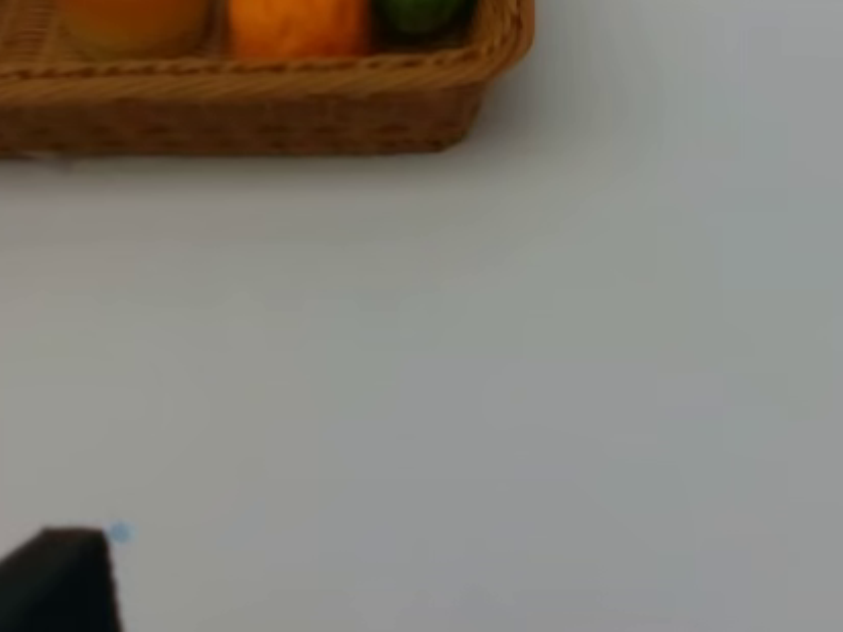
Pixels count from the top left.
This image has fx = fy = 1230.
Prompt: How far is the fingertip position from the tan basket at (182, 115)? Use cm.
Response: 41.9

